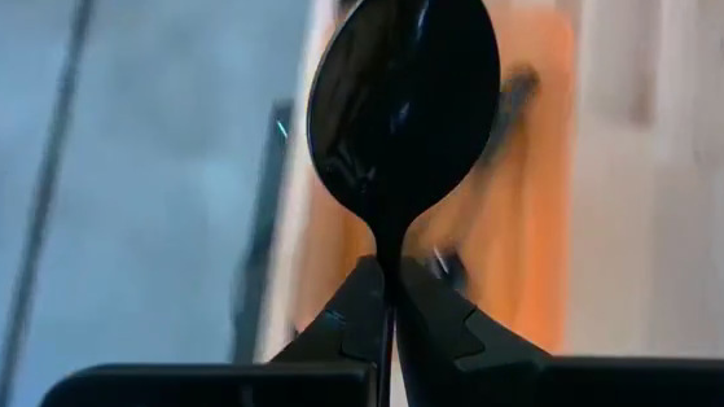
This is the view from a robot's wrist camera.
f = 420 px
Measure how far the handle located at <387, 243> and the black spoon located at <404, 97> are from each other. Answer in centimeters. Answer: 3.3
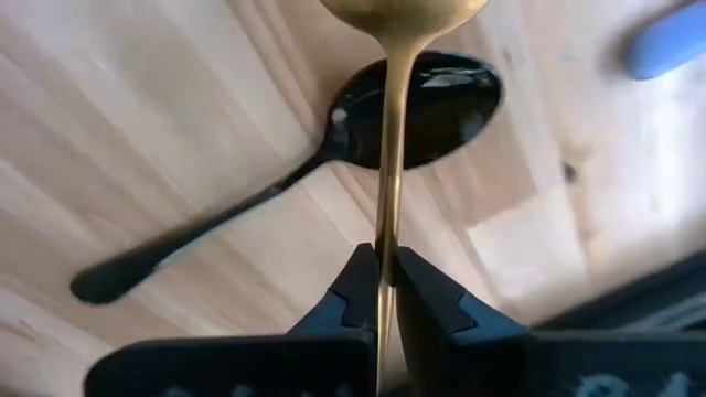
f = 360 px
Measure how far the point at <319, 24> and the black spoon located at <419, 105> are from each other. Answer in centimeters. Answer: 3.8
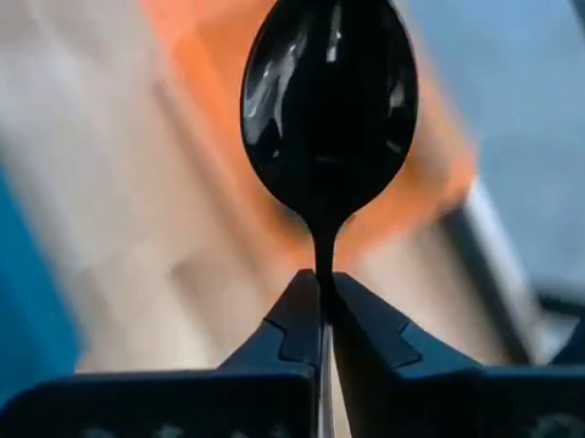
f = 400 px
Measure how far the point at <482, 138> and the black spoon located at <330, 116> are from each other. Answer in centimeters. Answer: 124.6
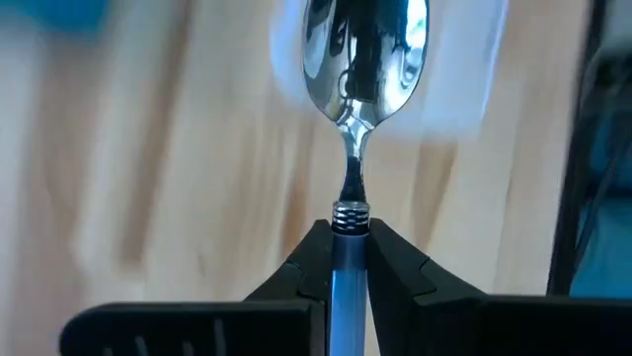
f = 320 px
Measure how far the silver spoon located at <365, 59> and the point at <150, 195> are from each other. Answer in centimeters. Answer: 18.5
